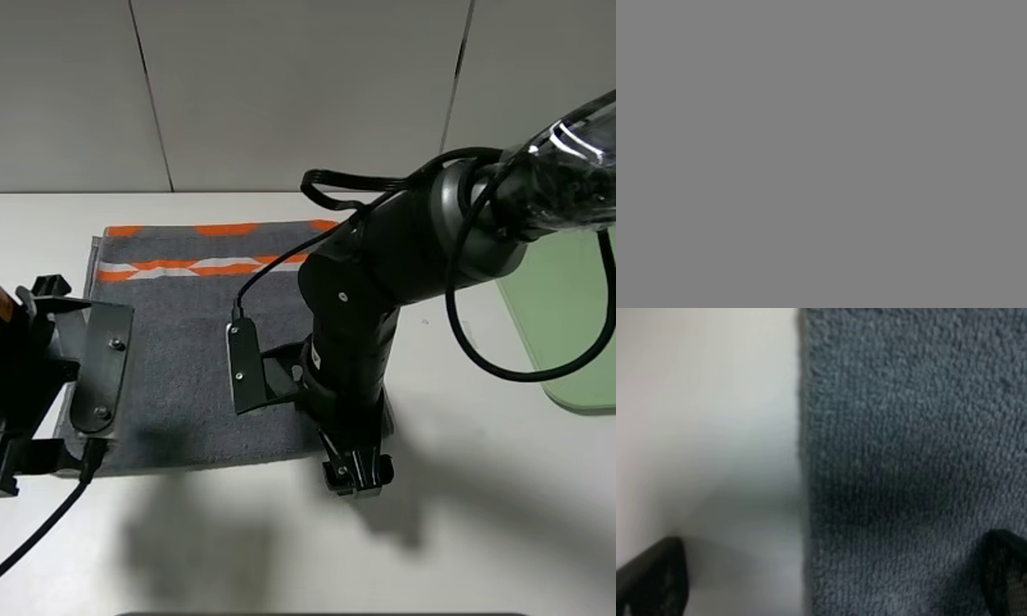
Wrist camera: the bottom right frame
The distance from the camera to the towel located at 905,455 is 10.6cm.
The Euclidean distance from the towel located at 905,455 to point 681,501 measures 6.3cm.
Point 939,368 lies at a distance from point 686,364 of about 6.2cm.
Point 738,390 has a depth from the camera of 9.9cm.
